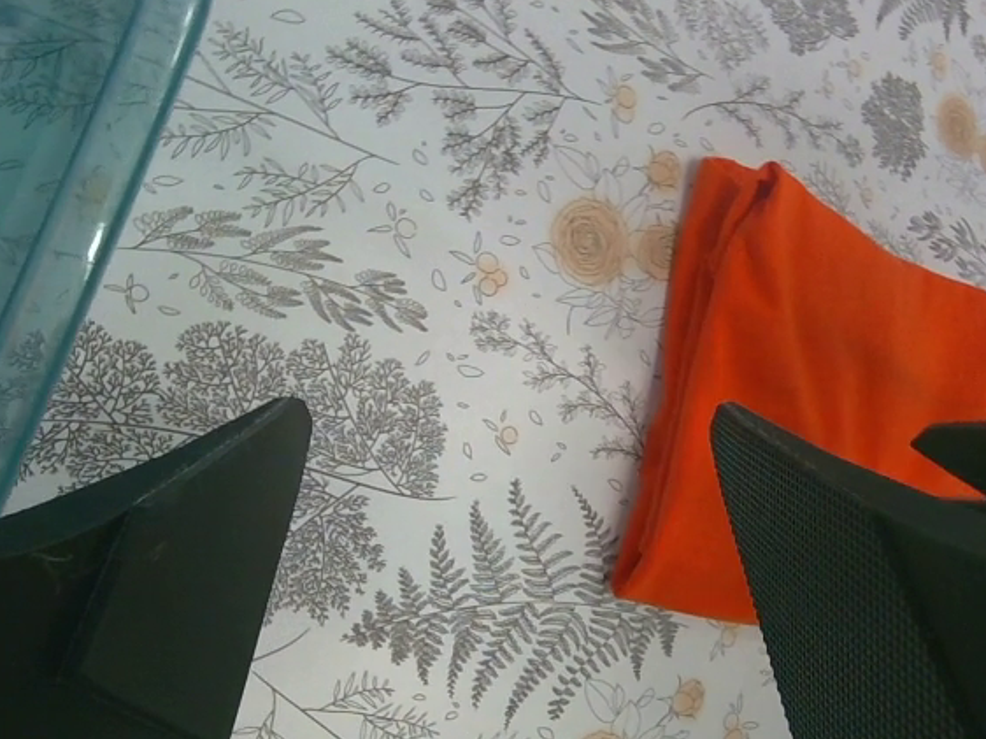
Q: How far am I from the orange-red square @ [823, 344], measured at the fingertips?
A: 234 mm
